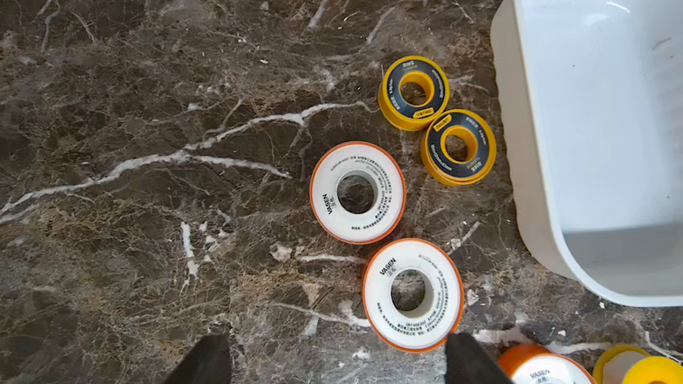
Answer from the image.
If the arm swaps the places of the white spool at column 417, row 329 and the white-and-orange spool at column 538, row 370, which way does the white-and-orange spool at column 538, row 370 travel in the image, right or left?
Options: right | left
left

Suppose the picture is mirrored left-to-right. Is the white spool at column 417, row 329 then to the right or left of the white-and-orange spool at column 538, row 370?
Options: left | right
right

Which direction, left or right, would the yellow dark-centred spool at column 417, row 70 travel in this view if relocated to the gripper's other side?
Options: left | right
left

